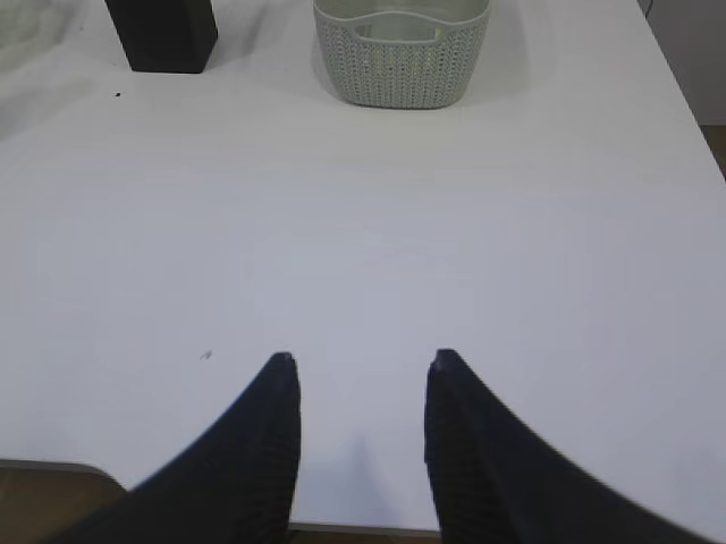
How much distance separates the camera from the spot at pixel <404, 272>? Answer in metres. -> 0.404 m
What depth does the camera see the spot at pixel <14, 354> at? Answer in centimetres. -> 37.0 cm
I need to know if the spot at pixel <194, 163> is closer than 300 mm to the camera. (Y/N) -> N
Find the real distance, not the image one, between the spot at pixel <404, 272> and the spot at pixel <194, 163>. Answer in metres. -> 0.211 m
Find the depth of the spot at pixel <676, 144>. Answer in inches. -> 18.8 in
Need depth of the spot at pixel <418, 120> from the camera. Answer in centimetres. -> 50.8 cm
